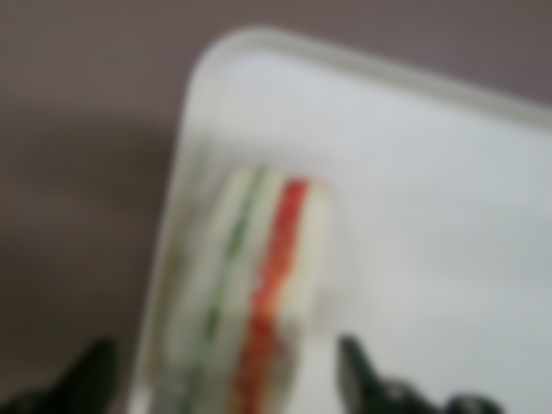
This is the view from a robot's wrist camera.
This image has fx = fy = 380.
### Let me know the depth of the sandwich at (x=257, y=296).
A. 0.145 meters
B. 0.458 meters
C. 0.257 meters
A

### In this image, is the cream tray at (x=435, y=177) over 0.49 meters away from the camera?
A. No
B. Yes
A

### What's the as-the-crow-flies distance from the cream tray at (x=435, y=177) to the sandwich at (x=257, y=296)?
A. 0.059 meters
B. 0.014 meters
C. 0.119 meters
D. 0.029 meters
C

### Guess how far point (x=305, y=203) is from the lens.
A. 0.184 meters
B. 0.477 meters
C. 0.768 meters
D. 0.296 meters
A

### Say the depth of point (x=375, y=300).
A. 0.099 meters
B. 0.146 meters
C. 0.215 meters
C

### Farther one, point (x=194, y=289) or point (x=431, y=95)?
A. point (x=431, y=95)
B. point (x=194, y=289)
A

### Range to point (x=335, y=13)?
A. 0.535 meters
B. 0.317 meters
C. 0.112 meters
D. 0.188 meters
D

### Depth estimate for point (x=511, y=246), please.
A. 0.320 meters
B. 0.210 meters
B

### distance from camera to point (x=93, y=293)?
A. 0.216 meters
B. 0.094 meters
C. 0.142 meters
A

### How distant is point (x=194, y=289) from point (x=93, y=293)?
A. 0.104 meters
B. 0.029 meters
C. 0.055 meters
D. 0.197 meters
A

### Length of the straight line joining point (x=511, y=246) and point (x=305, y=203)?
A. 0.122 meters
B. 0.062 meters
A

